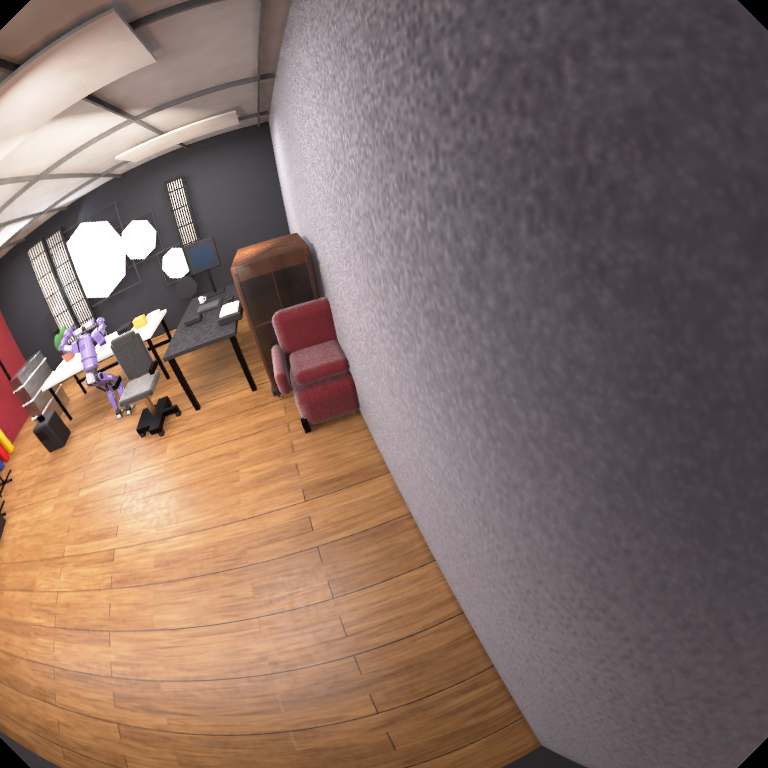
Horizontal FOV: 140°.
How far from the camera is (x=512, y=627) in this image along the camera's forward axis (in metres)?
0.823

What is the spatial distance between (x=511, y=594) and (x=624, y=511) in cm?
65.6

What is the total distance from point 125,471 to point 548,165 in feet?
12.751

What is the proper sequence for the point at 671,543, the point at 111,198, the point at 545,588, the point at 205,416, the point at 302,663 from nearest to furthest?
the point at 671,543 < the point at 545,588 < the point at 302,663 < the point at 205,416 < the point at 111,198

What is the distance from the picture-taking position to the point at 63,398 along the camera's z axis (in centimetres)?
361.3

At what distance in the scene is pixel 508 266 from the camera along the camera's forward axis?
0.454 m

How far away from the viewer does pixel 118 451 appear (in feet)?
8.916

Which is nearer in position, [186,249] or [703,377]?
[703,377]

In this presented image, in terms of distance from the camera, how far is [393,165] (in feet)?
2.231

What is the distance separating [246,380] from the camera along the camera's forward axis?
3496mm

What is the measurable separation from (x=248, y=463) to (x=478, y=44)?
9.422 ft

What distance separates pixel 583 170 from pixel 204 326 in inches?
142.00

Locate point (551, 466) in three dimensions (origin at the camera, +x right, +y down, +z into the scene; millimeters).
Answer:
(300, 148, 495)

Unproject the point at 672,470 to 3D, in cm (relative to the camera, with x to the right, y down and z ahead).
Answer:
(34.1, 10.2, 25.1)

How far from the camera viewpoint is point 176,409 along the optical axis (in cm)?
304.9

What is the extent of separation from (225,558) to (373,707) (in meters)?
1.407

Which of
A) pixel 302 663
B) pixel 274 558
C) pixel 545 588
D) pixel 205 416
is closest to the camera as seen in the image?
pixel 545 588

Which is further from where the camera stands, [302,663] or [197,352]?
[197,352]

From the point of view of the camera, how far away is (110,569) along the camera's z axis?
160.8 cm

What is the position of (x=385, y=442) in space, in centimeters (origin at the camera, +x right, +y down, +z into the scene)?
(1.0, 39.6, 210.4)

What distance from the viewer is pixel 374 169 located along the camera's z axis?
0.797 m

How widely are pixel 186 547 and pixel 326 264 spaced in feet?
7.961

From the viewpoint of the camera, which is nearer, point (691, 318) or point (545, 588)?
point (691, 318)
